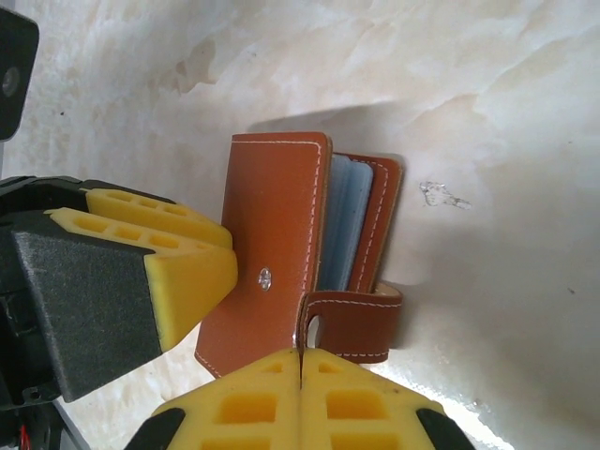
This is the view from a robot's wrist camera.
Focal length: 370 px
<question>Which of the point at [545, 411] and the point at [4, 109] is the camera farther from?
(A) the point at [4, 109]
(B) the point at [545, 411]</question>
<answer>A</answer>
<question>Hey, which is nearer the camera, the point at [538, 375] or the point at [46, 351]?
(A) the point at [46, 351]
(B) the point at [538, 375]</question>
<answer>B</answer>
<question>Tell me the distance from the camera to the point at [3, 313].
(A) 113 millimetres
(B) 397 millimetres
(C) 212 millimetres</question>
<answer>A</answer>
